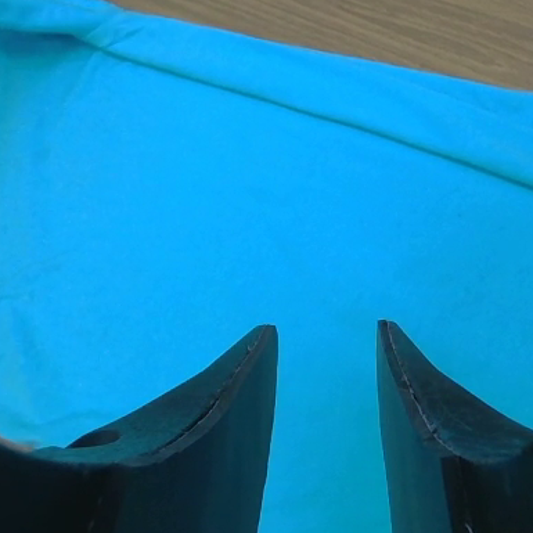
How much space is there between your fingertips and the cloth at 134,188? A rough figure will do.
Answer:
0.31m
